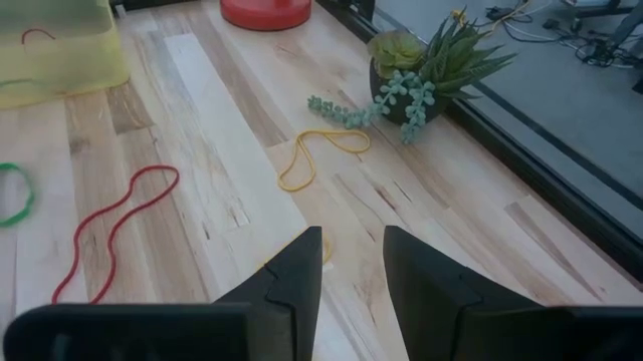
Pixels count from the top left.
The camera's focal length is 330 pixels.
find the forward offset of the yellow translucent bin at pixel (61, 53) from the fingertips along the gripper's axis
a. 0.17m b. 0.07m c. 0.11m d. 0.27m
d
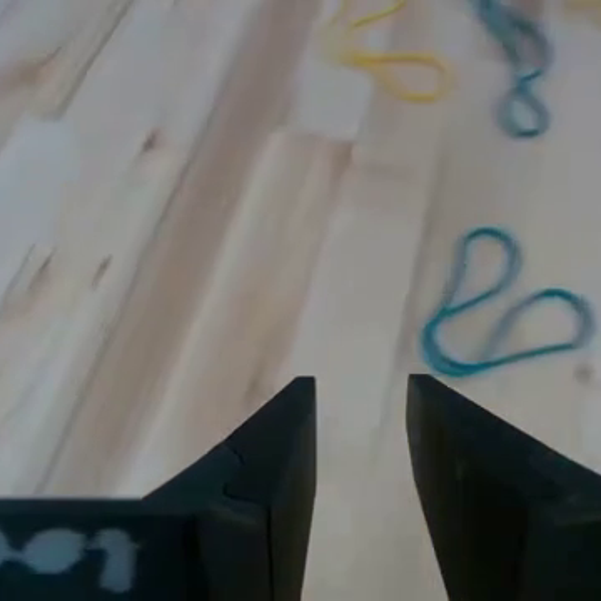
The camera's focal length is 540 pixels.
find the forward offset of the yellow strip at pixel (359, 59) from the fingertips along the gripper's axis
a. 0.15m b. 0.39m c. 0.24m
c
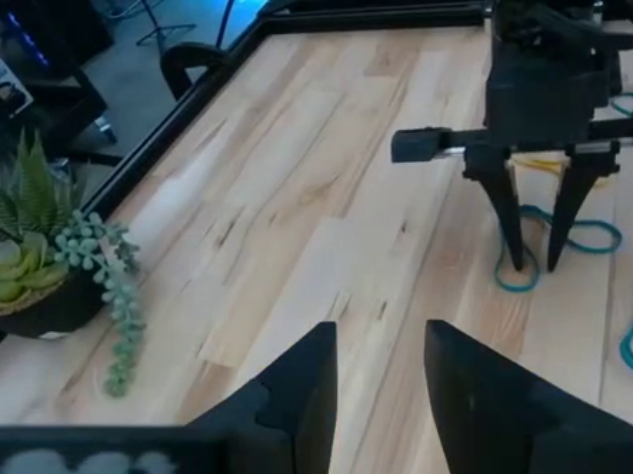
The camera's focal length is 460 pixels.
find the forward offset of the small potted plant at pixel (46, 280) from the fingertips along the gripper's axis
a. 0.21m b. 0.10m c. 0.40m
a
